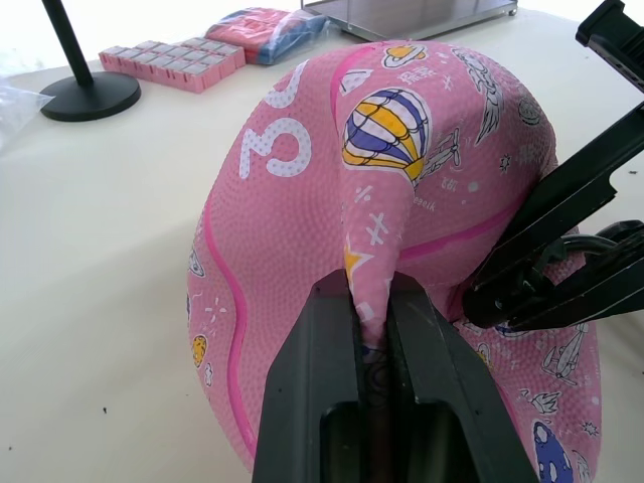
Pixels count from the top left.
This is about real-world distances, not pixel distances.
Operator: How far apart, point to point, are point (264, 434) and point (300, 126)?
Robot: 7.9 centimeters
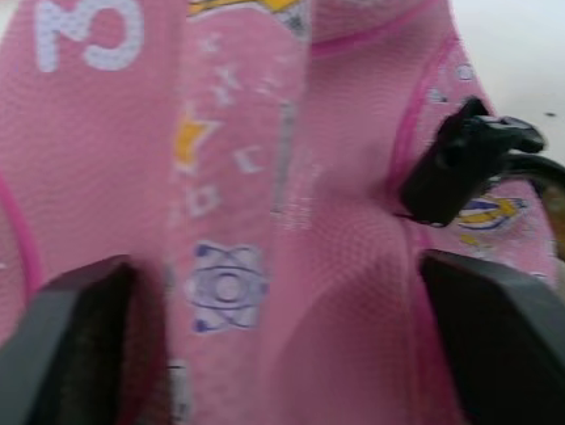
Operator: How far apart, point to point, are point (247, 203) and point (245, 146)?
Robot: 0.8 centimeters
